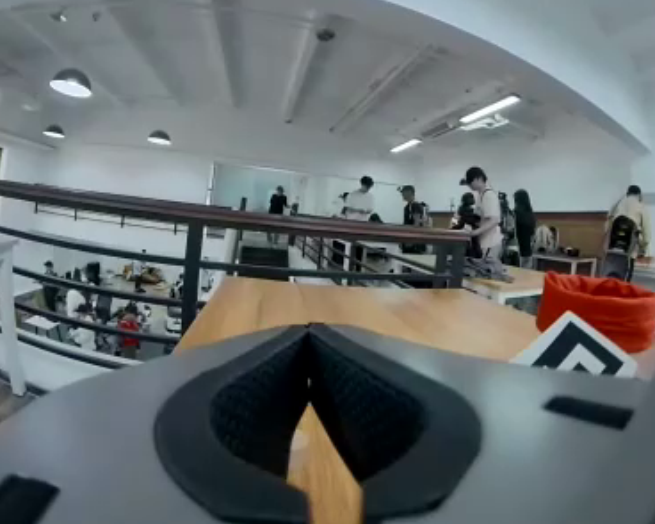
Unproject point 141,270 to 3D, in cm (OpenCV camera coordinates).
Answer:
(-411.0, 35.1, 527.9)

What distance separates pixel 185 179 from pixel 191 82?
6.681 ft

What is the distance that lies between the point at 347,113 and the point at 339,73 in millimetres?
1289

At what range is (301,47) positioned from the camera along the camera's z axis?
10.377 ft

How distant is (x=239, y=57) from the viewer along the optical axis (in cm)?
344.3

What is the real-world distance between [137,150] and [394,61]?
534.2cm

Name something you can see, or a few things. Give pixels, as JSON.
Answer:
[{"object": "container", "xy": [598, 303]}]

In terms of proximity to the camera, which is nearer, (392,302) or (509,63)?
(392,302)

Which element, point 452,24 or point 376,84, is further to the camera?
point 376,84

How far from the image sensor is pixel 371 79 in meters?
3.914

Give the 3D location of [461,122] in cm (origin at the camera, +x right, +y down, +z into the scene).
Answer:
(231.9, -223.0, 384.9)

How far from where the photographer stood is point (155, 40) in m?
2.621

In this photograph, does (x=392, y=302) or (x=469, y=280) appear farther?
(x=469, y=280)

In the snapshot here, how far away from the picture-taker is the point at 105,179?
4.344 m

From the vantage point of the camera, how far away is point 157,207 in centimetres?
94.2

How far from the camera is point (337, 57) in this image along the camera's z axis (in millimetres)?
3346

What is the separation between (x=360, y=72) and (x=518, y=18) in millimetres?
3053

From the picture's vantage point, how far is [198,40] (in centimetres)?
278.1
